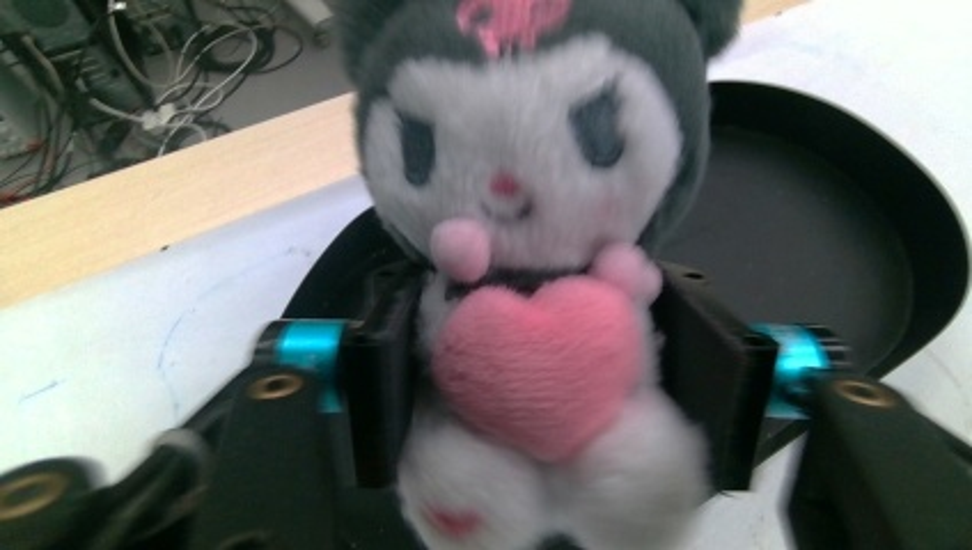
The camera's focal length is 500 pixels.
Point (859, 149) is 0.019 meters above the table.
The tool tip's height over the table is 0.095 meters.
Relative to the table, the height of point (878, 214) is 0.000 meters.
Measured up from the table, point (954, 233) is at 0.027 meters.
